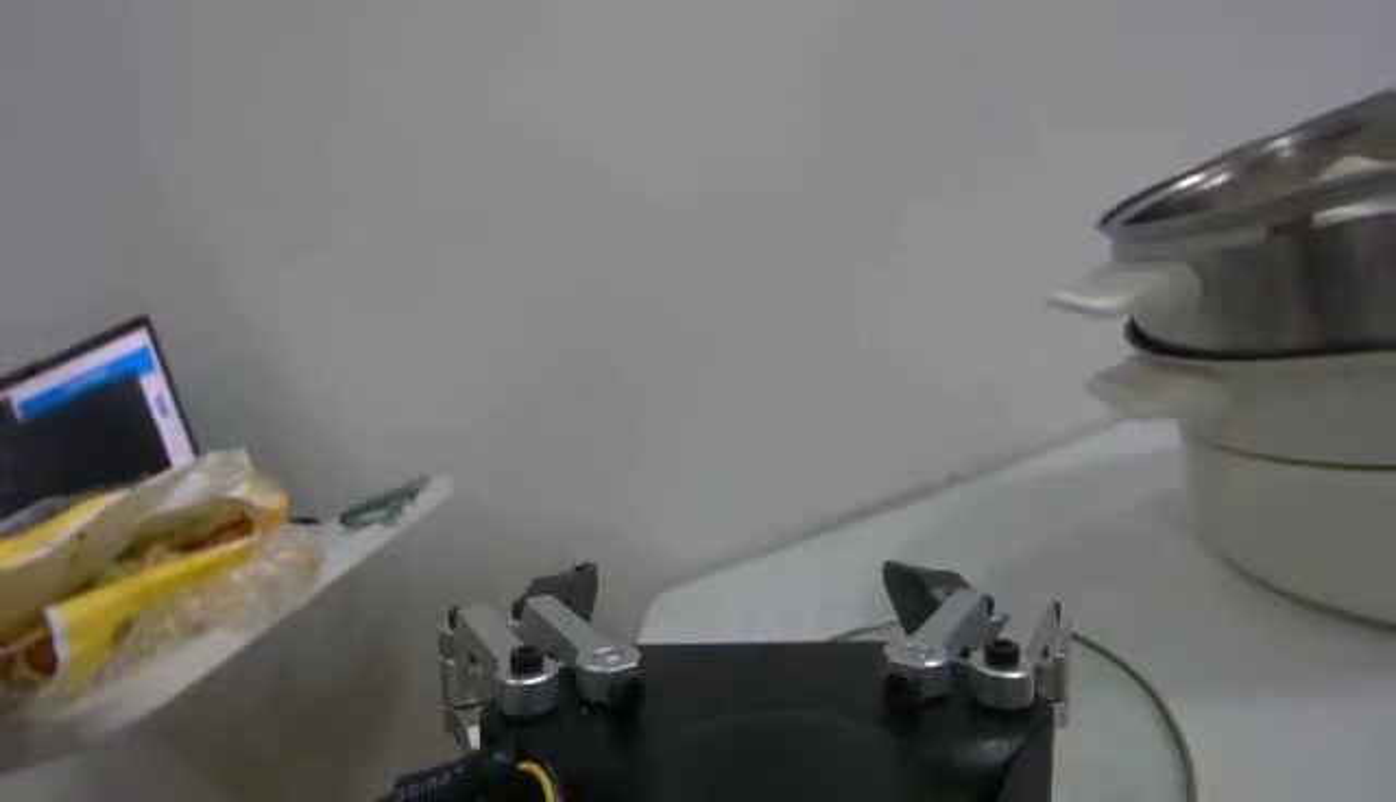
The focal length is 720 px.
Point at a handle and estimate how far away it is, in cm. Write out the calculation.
Location: (1126, 288)
Edges: (1065, 289), (1200, 289)
Size in the image = 1200 - 1065 = 135 px
True size ≈ 6.7 cm
Depth = focal length * true size / size in the image = 720 * 6.7 / 135 = 35.7 cm
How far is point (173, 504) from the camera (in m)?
0.403
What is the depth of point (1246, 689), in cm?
34.0
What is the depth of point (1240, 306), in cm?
32.7
